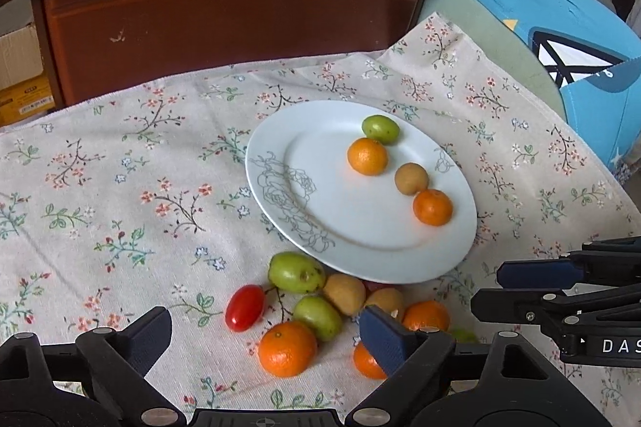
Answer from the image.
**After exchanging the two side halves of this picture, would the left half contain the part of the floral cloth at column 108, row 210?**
no

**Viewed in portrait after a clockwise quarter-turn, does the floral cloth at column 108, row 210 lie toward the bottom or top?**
top

